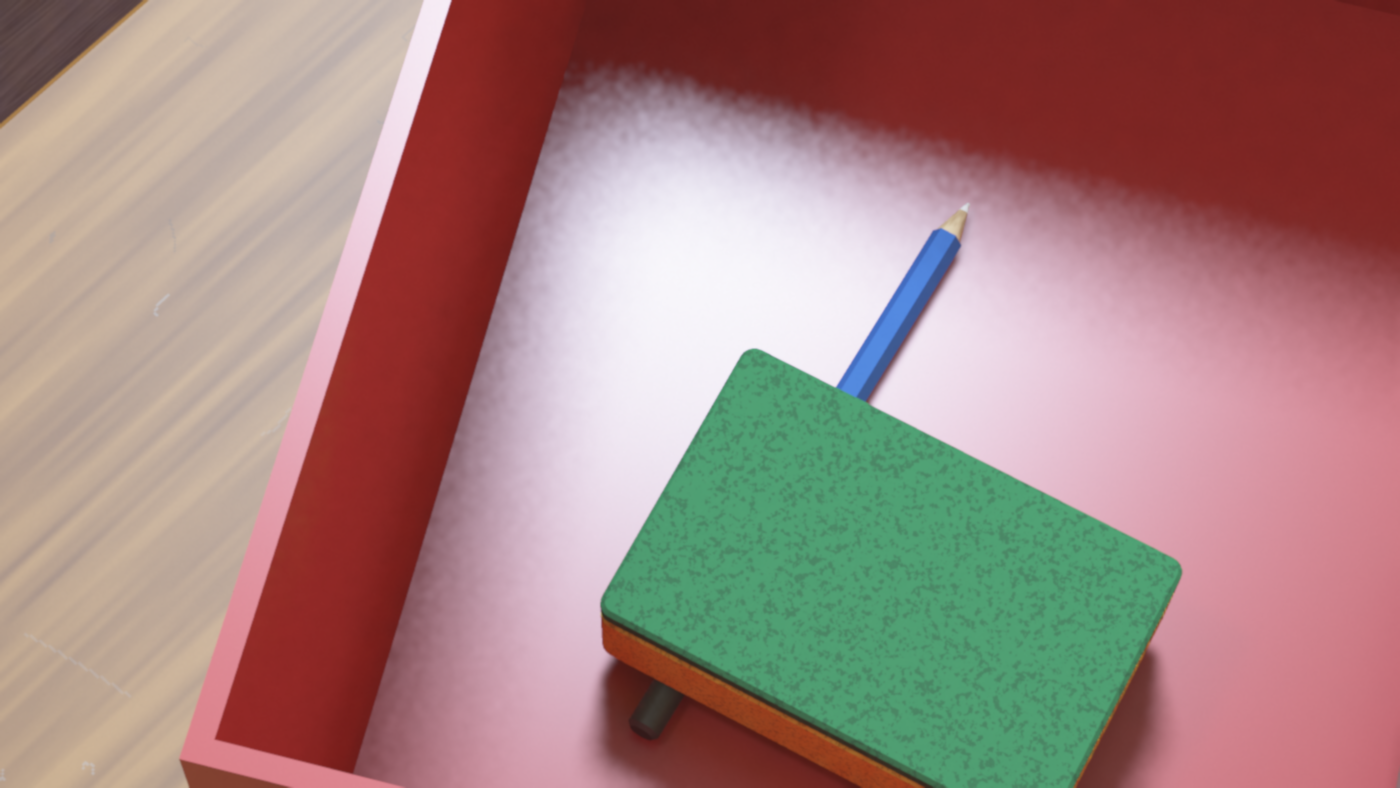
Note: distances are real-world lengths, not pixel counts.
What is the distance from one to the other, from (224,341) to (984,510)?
0.182 metres

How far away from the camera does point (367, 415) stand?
2.214 feet

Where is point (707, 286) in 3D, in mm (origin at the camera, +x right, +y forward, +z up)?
(2, 818, 25)

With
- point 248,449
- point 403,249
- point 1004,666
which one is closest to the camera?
point 403,249

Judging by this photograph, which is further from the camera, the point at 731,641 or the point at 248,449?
the point at 248,449

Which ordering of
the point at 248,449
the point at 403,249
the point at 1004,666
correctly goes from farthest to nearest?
the point at 248,449
the point at 1004,666
the point at 403,249

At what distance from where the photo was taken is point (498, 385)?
80.7cm

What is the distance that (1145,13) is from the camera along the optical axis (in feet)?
2.789

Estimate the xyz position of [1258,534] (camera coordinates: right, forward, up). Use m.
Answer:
(0.125, 0.798, -0.031)

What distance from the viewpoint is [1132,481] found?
80.2 cm

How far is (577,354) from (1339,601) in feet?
0.588

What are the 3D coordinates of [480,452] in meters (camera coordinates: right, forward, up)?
(-0.049, 0.801, -0.013)

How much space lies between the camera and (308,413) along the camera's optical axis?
0.622 meters

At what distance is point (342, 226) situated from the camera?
0.825 m

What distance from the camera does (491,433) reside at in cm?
80.2

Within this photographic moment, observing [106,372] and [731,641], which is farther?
[106,372]

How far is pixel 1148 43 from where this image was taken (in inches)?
33.34

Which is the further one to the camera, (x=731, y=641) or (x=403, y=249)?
(x=731, y=641)

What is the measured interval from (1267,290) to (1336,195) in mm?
30

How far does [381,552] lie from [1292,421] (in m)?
0.215

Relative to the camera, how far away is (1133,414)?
2.654ft

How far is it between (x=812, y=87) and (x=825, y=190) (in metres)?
0.027

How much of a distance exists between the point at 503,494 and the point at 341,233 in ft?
0.250
